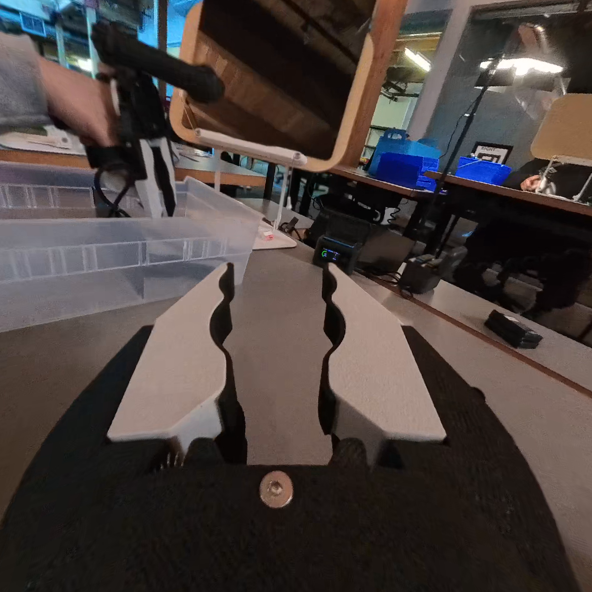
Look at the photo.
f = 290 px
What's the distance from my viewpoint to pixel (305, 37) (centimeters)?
Roughly 47.6 centimetres.
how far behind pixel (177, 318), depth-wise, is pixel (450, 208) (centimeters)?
Pixel (450, 208) is 176.1 centimetres farther back.
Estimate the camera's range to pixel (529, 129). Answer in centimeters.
299.2 centimetres.
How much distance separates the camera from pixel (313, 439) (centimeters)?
21.9 centimetres from the camera.
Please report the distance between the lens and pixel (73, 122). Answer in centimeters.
Estimated at 27.3 centimetres.
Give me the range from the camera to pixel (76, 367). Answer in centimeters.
Looks like 21.9 centimetres.
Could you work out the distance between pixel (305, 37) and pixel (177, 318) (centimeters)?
Estimated: 58.6 centimetres.
